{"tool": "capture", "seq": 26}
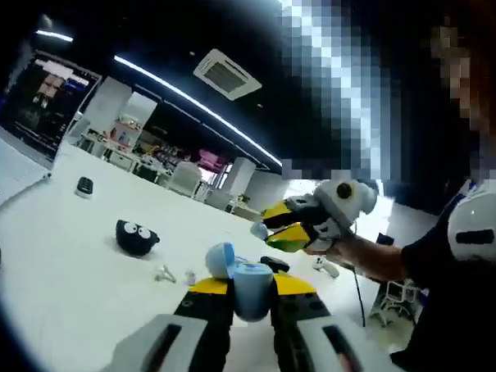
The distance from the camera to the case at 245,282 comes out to 0.08 m.
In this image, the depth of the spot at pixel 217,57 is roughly 1.84 m.
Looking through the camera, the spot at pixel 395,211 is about 3.42 m away.
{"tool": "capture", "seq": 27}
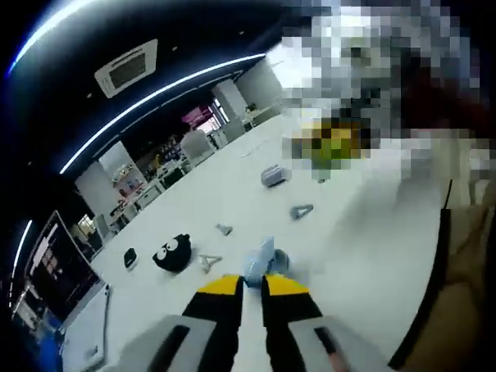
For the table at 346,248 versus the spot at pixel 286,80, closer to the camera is the table at 346,248.
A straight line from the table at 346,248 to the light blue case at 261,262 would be 0.08 m long.
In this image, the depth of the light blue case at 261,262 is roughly 0.12 m.
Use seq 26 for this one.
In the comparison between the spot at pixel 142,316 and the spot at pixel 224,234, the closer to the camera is the spot at pixel 142,316.
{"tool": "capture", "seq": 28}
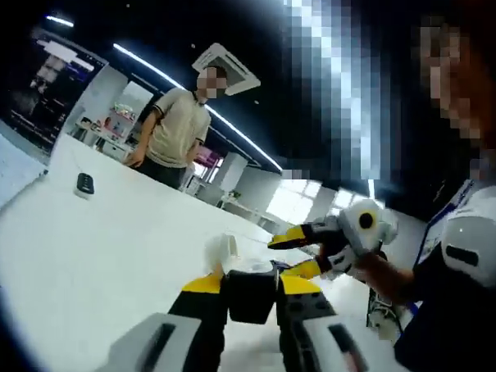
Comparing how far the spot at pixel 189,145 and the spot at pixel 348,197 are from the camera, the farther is the spot at pixel 348,197.
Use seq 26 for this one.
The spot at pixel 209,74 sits 2.29 m from the camera.
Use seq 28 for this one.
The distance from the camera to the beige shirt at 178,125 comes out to 1.03 m.
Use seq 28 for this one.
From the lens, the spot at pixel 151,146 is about 1.01 m away.
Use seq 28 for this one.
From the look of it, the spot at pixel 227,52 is 1.74 m from the camera.
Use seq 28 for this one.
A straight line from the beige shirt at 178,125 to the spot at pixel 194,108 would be 0.18 m long.
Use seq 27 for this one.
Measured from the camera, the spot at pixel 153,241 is 0.39 m away.
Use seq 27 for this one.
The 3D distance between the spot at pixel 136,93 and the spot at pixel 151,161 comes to 2.91 m.
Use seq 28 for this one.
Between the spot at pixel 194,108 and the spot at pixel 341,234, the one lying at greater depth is the spot at pixel 194,108.
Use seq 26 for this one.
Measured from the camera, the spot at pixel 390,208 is 3.58 m away.
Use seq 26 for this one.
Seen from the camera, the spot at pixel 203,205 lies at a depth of 1.15 m.
